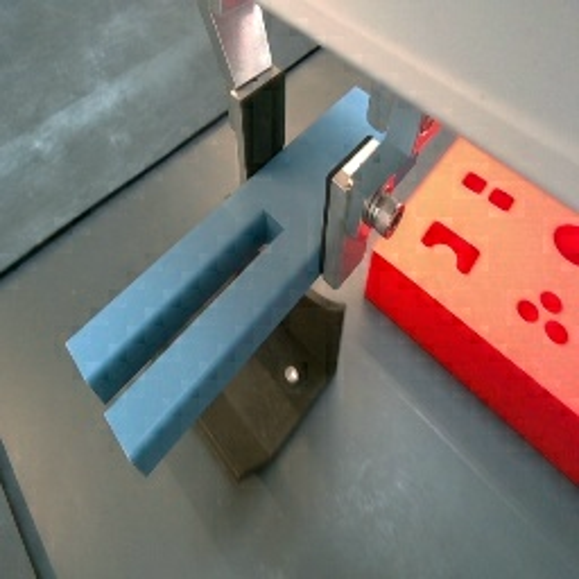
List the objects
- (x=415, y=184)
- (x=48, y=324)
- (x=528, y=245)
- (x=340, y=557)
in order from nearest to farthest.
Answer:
1. (x=340, y=557)
2. (x=528, y=245)
3. (x=48, y=324)
4. (x=415, y=184)

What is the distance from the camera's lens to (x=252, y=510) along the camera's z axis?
0.250m

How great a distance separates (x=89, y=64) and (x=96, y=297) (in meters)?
0.204

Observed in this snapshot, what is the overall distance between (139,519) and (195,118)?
343 millimetres

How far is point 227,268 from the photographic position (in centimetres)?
14.3

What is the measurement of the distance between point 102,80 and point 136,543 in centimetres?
36.1

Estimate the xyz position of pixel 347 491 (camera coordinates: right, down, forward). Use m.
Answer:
(0.046, 0.110, 0.253)

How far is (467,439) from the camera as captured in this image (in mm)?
266

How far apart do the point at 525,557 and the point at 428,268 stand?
160mm

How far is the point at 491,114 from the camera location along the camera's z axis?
6.2 cm

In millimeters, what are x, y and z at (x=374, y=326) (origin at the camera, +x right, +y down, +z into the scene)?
(81, 25, 314)

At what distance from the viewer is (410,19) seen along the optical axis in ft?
0.212

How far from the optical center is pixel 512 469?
0.838ft

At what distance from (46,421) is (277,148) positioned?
0.854 ft

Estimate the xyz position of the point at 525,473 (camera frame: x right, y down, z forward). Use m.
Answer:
(0.176, 0.100, 0.254)

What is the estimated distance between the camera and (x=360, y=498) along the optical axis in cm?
25.1

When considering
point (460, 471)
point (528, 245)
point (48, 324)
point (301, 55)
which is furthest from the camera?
point (301, 55)

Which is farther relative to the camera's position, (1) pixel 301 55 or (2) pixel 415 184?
(1) pixel 301 55

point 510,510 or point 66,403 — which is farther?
point 66,403

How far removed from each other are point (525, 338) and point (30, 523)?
1.205 ft

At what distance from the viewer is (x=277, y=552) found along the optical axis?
238 mm

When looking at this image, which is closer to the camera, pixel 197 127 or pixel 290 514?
pixel 290 514

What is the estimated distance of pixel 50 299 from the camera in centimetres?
34.0
